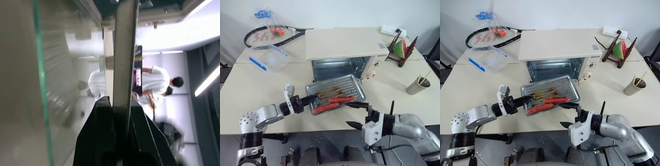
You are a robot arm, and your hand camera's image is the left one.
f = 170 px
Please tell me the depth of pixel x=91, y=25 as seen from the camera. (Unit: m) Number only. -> 0.260
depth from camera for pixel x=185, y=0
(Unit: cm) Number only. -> 29.3
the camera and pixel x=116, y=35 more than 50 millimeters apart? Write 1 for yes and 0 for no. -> 1
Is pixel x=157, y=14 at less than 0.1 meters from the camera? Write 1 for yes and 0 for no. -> 0
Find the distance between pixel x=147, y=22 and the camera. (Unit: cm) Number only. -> 33.3
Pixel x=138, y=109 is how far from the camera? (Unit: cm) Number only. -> 7.3
